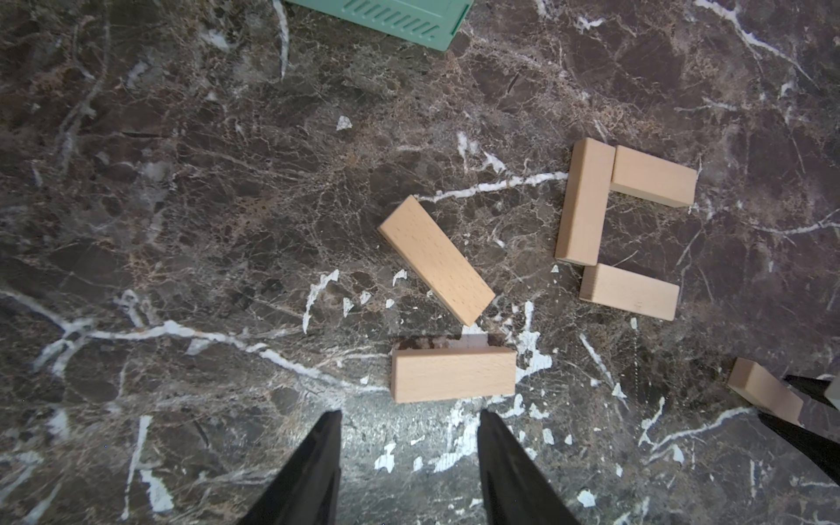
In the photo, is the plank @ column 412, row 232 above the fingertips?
yes
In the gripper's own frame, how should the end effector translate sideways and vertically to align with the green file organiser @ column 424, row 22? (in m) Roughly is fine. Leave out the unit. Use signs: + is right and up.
[0.01, 0.13]
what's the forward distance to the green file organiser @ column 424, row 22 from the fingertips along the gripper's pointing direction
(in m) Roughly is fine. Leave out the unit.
0.17
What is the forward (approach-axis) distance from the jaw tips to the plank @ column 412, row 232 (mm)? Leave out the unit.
118
